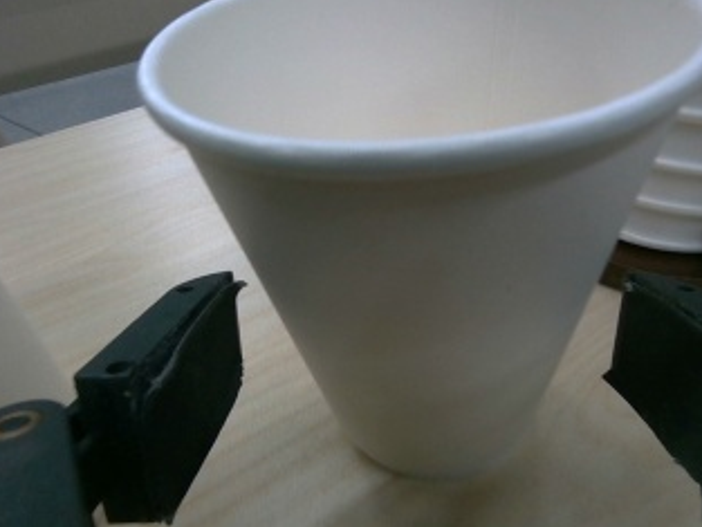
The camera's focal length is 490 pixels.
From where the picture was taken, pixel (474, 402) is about 96 millimetres away.
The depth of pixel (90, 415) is 66 millimetres.
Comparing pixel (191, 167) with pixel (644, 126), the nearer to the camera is pixel (644, 126).
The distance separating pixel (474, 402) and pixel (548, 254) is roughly 42 millimetres.
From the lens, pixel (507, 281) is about 69 millimetres away.
